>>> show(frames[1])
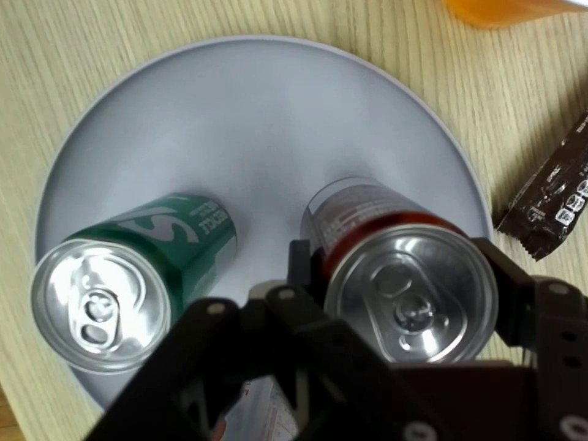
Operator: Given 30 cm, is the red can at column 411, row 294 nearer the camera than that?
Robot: Yep
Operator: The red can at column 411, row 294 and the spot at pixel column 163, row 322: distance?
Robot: Roughly 9.0 cm in a straight line.
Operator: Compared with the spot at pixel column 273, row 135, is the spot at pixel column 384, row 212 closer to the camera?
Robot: Yep
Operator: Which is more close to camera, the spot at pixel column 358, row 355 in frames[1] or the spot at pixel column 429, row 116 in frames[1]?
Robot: The spot at pixel column 358, row 355 in frames[1].
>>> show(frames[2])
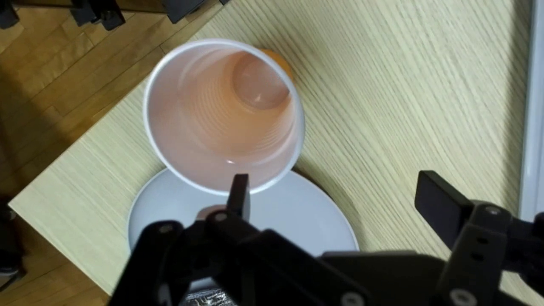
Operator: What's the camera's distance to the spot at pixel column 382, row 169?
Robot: Roughly 29.6 cm from the viewpoint.
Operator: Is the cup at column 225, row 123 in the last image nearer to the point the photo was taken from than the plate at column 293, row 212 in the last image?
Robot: Yep
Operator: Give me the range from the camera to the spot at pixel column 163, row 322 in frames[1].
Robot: I'd say 16.6 cm.
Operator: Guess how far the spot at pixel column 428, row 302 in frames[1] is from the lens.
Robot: Close to 14.3 cm.
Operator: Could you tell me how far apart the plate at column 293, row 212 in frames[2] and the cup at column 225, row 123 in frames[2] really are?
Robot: The distance is about 13.1 cm.
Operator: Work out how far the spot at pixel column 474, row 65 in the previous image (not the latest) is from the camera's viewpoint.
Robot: Estimated at 24.1 cm.
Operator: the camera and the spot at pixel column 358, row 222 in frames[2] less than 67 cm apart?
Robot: Yep
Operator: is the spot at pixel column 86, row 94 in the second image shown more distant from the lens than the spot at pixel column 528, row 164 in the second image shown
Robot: Yep
